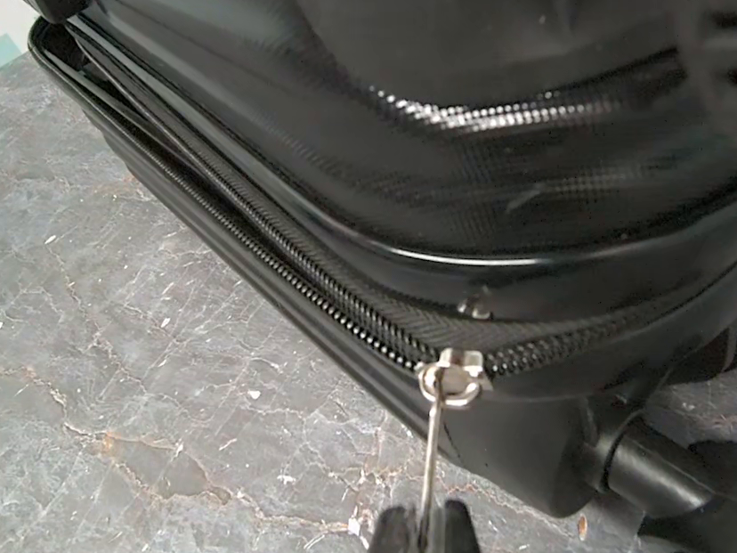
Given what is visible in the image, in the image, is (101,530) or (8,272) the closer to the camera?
(101,530)

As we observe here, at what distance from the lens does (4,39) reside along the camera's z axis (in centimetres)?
66.0

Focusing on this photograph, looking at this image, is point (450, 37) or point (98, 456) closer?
point (450, 37)

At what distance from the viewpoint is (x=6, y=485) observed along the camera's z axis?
0.925ft

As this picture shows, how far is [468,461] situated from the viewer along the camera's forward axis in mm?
140

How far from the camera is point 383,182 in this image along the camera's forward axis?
0.312 feet

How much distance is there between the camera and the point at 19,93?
1.799 ft

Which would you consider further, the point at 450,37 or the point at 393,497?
the point at 393,497

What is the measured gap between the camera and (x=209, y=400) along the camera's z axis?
0.275m

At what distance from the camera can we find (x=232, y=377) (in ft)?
0.914

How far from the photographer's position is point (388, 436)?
0.235 m

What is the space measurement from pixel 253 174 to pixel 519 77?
0.257 ft

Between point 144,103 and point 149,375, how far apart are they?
0.149 meters

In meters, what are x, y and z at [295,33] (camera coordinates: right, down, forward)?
(-0.010, -0.034, 0.087)

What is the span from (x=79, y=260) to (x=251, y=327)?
14.0cm

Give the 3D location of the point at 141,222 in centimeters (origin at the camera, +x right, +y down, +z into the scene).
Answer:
(-13.5, -3.2, 37.5)

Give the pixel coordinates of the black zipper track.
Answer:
[290,269]

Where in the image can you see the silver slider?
(453, 366)

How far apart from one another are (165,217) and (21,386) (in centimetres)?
10.9
